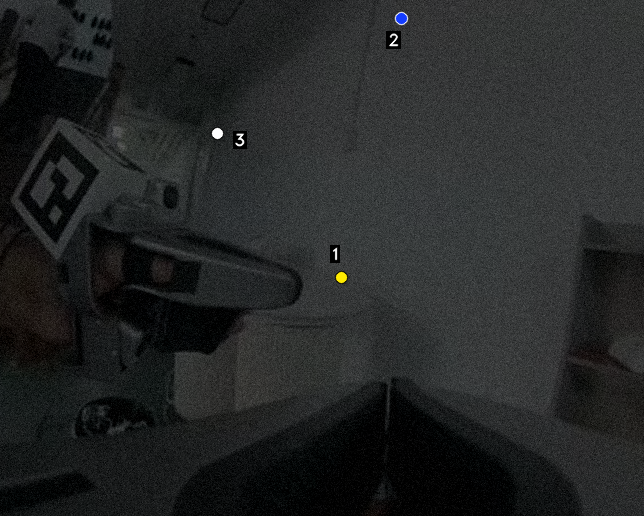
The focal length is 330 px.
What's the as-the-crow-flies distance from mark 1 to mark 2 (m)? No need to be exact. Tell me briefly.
About 1.1 m apart.
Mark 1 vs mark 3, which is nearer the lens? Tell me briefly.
Mark 1 is nearer the lens.
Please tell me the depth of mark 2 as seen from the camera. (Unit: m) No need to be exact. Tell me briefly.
Around 1.1 m.
